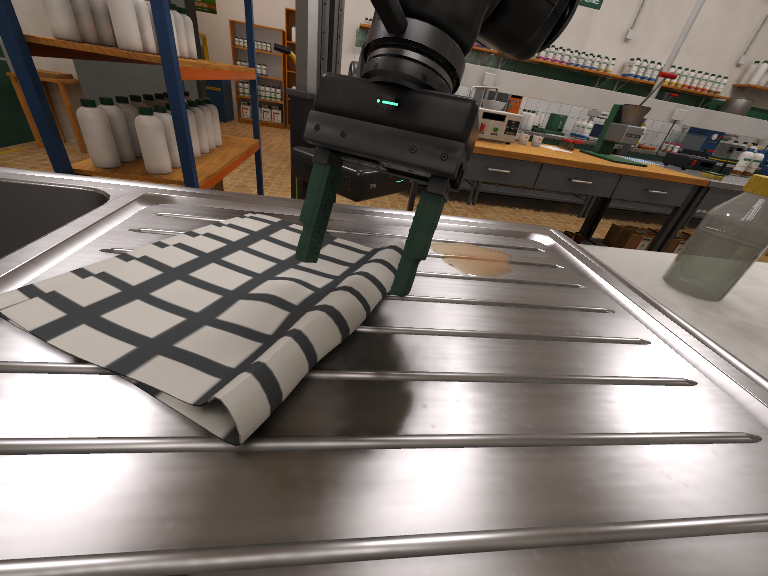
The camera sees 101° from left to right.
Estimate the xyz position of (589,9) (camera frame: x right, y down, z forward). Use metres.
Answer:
(2.193, -2.971, 3.389)

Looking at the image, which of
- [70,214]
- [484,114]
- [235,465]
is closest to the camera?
[235,465]

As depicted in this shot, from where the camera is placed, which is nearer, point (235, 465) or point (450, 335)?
point (235, 465)

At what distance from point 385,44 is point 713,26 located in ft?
18.889

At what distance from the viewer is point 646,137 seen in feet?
13.747

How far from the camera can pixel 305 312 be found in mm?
223

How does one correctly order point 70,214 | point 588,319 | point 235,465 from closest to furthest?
point 235,465 → point 588,319 → point 70,214

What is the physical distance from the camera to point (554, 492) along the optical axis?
15.8cm

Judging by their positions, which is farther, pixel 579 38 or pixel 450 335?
pixel 579 38

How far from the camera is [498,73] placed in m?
2.044

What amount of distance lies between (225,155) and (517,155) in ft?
5.161

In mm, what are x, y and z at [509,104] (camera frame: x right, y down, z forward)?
(1339, -1957, 3388)

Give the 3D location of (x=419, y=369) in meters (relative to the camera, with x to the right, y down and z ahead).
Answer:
(0.024, 0.055, 0.214)

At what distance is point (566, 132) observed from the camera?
4054 mm

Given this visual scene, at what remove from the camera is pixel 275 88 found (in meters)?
6.313

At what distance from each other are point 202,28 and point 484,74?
6411 millimetres

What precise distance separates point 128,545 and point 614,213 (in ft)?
18.534

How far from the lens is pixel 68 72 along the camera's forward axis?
3.247 metres

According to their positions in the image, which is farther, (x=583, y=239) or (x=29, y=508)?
(x=583, y=239)

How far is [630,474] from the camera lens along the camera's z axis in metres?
0.172

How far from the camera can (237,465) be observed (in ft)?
0.482

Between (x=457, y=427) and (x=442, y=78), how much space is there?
8.45 inches

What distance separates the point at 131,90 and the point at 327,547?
4.556 m
